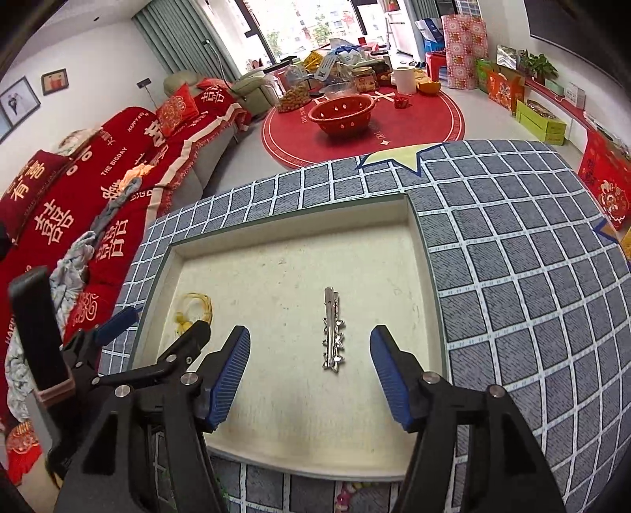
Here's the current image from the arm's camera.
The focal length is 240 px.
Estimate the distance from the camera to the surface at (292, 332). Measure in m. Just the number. 0.195
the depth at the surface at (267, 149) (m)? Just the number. 0.681
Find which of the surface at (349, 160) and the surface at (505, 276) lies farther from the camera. surface at (349, 160)
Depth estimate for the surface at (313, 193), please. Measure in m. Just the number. 0.288
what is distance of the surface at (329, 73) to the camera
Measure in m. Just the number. 0.756
